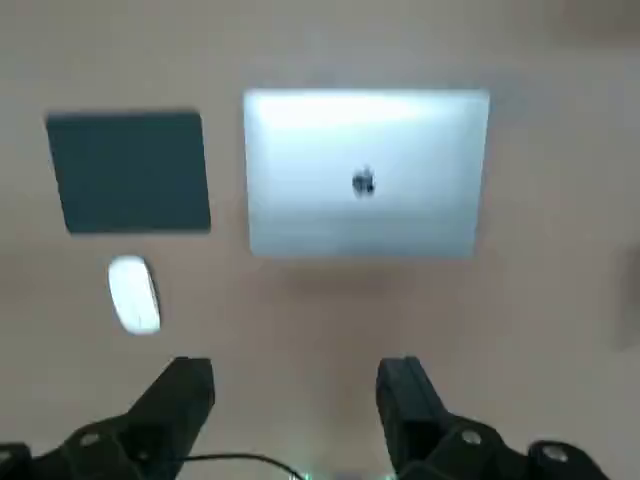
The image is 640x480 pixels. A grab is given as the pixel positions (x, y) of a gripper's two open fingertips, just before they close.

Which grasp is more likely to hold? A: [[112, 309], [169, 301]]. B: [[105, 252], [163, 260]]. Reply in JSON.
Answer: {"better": "A", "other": "slips"}

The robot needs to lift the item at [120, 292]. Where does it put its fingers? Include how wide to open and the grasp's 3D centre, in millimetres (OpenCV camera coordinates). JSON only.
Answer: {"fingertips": [[110, 293], [165, 296]], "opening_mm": 82, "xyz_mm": [-269, 74, 558]}

